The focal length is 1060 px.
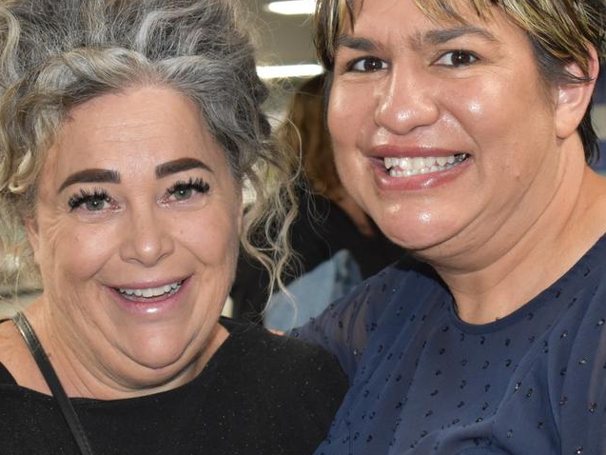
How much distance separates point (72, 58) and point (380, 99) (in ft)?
1.46

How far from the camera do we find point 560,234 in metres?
1.30

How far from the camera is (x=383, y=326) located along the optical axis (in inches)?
65.4

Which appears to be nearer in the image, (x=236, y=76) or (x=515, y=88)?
(x=515, y=88)

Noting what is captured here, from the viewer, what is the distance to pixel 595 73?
4.20ft

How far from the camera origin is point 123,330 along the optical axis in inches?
60.4

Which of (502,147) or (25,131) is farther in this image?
(25,131)

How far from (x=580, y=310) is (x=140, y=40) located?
2.44 feet

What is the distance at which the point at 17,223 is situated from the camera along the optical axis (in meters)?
1.62

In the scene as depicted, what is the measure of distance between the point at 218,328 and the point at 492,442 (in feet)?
2.47

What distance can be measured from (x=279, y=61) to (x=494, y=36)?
708 mm

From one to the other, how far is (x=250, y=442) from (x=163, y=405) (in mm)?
151

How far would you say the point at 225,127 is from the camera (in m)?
1.59

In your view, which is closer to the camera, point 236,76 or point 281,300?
point 236,76

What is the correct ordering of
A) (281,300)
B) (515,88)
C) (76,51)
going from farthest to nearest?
(281,300), (76,51), (515,88)

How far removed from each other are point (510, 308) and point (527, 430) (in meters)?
0.24

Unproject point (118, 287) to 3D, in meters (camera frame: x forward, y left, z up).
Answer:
(1.53, 0.26, -0.09)

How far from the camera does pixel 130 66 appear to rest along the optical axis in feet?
4.93

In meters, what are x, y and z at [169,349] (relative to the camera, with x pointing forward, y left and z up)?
(1.56, 0.19, -0.18)

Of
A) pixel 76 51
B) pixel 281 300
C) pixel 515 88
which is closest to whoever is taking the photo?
pixel 515 88

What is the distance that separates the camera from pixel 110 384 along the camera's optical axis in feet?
5.24

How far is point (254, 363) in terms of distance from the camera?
1769 mm

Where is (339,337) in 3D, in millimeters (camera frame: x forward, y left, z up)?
(1847, -63, -190)
